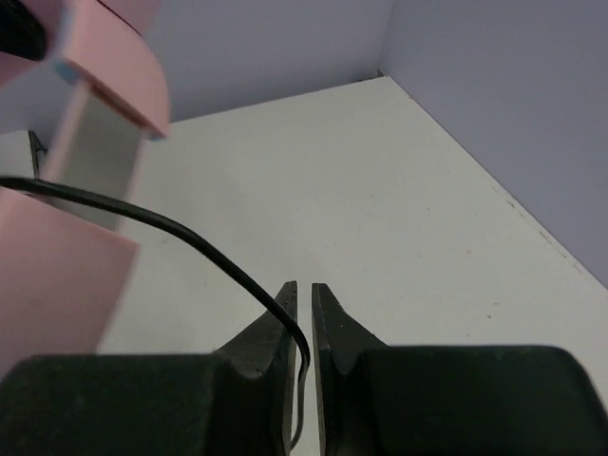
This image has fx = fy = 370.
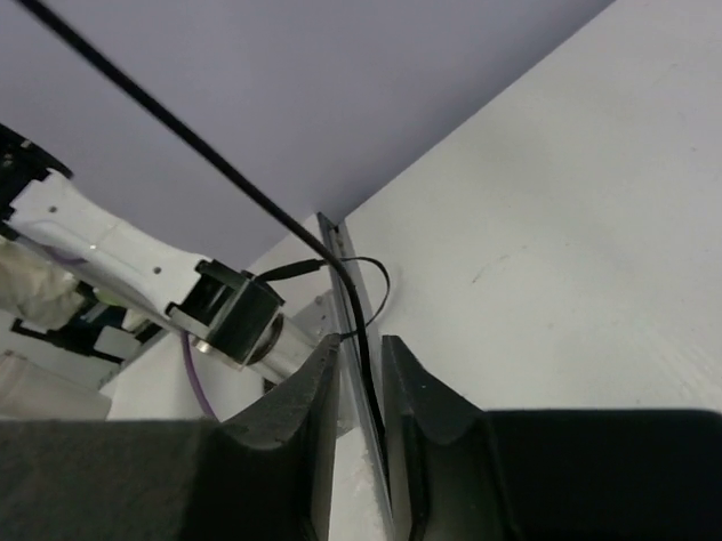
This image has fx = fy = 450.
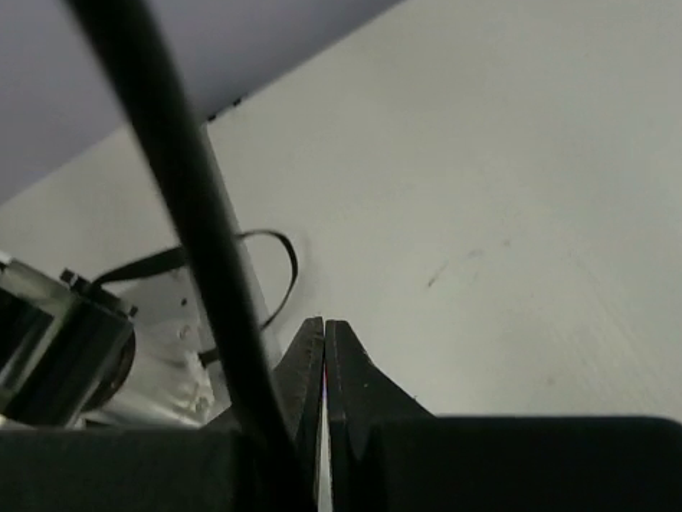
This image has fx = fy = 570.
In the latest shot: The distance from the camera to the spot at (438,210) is 0.40m.
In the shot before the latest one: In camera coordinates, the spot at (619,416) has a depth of 0.03m.
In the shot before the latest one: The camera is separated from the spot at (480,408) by 0.35m.
